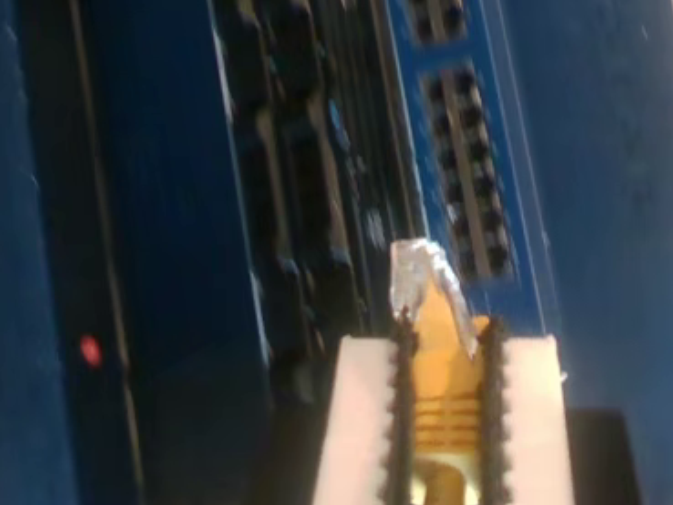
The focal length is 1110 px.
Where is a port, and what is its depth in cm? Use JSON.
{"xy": [467, 168], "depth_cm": 43.9}
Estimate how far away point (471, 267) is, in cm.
43.8
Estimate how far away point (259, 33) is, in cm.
47.3
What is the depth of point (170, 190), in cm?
57.0
